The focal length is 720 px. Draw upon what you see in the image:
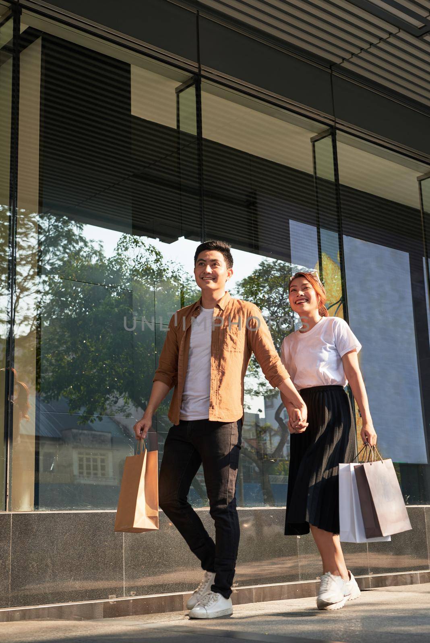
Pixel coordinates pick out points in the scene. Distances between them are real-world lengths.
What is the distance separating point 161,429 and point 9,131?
2.37 meters

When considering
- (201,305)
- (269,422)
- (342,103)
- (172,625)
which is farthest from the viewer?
(342,103)

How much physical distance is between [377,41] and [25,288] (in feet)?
14.1

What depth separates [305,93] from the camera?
7191 mm

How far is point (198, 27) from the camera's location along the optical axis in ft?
21.1

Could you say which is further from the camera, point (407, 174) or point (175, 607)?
point (407, 174)

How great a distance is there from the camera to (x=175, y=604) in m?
4.75

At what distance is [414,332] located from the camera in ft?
25.7

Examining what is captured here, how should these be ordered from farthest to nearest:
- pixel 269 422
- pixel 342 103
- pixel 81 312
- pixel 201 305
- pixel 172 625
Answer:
1. pixel 342 103
2. pixel 269 422
3. pixel 81 312
4. pixel 201 305
5. pixel 172 625

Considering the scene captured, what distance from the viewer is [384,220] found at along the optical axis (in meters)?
7.88

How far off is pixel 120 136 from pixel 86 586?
3355 millimetres

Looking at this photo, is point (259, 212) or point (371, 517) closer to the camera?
point (371, 517)

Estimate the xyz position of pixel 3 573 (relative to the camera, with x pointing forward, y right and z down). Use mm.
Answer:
(4117, -1206, 1438)

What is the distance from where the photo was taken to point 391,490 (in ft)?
12.2

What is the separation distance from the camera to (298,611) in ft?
12.5

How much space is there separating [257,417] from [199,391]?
2243 millimetres

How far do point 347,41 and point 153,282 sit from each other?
327cm

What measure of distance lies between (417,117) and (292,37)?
2.11 metres

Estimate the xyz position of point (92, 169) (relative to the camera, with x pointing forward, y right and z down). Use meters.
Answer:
(5.46, -0.92, -1.15)

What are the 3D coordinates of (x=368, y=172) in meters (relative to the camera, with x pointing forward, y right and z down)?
(7.79, 1.65, -1.61)

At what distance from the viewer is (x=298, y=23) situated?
6664 millimetres

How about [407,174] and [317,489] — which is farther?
[407,174]

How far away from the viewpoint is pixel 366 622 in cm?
321
